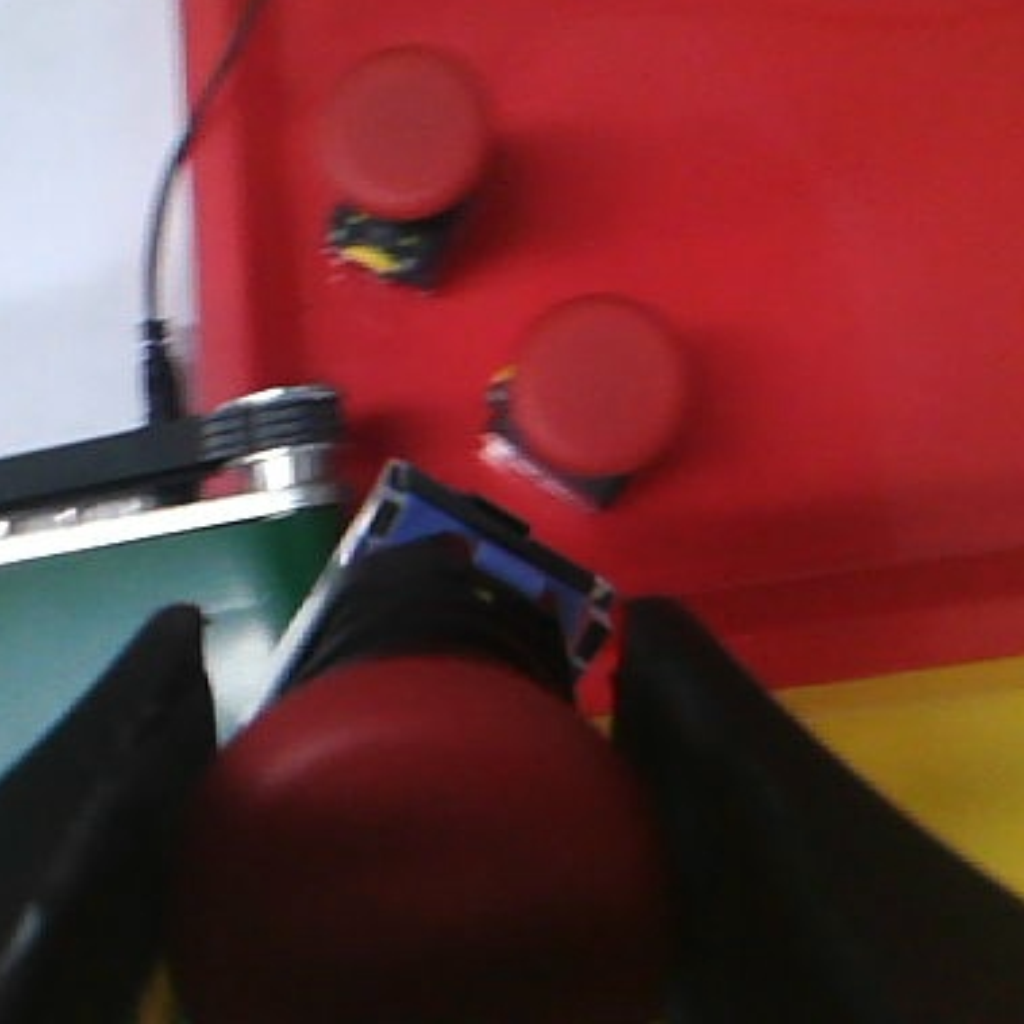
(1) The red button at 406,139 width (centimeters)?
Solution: approx. 3.6 cm
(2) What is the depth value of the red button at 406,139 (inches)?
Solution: approx. 11.2 in
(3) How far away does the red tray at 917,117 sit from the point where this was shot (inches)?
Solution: approx. 14.3 in
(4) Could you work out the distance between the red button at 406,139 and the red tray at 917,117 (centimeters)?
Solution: approx. 16.0 cm
